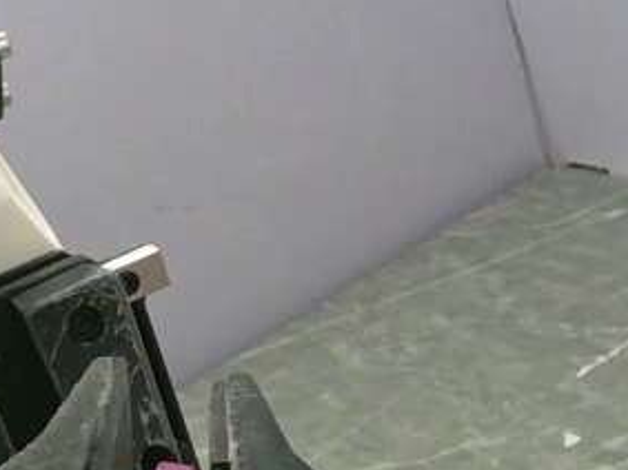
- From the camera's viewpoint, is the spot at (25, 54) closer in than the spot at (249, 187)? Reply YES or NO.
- YES
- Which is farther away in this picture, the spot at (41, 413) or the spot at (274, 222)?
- the spot at (274, 222)
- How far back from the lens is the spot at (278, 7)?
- around 84.2 centimeters
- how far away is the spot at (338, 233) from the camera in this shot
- around 91.5 centimeters
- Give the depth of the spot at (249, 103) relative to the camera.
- around 84.6 centimeters
